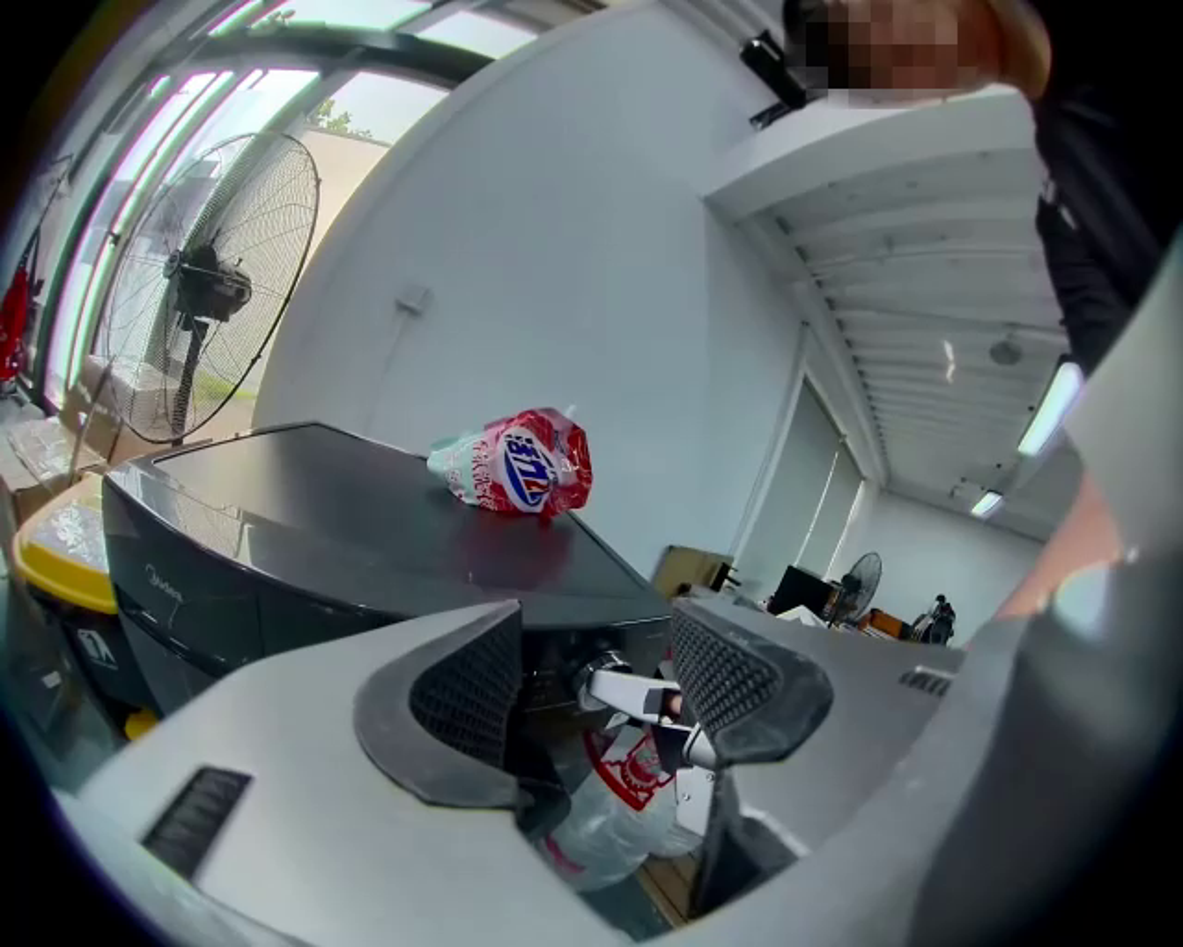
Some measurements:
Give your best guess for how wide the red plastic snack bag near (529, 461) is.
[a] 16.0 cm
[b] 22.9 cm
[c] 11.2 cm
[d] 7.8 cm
a

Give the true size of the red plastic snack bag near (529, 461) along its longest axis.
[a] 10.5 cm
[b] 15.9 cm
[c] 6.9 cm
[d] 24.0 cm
d

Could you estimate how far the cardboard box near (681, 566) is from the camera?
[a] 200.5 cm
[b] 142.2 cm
b

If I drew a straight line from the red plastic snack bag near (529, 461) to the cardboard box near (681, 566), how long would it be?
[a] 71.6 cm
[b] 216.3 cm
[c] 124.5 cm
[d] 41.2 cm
c

